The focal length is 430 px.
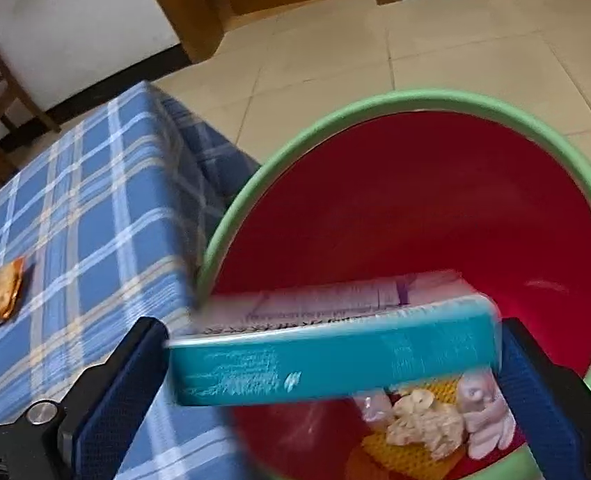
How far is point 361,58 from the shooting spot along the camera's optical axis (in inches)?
52.51

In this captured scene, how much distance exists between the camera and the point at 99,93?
2.038 metres

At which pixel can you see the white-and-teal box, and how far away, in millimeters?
(342, 361), 103 millimeters

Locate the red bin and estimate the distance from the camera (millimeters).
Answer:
(412,99), 253 millimeters

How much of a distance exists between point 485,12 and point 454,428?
1424mm

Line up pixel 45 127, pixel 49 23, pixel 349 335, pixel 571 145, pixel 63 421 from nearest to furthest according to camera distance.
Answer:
pixel 63 421, pixel 349 335, pixel 571 145, pixel 49 23, pixel 45 127

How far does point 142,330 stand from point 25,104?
2456 millimetres

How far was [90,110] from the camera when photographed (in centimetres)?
211.8

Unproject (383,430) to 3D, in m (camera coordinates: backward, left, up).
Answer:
(-0.354, -0.075, -0.173)

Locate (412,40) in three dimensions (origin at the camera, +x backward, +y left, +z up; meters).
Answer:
(-1.287, -0.384, 0.665)

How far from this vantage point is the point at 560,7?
3.632 ft

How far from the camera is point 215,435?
154 mm

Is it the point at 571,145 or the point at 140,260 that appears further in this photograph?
the point at 140,260

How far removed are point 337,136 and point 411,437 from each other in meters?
0.258

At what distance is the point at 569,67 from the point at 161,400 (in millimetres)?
1233

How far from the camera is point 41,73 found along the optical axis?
192.8 centimetres

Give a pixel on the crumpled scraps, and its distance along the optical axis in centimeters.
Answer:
(426,424), 33.1 centimeters

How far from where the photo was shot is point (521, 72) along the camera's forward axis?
1.000m

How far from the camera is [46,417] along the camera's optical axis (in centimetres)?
7.1

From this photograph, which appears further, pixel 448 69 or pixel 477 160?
pixel 448 69
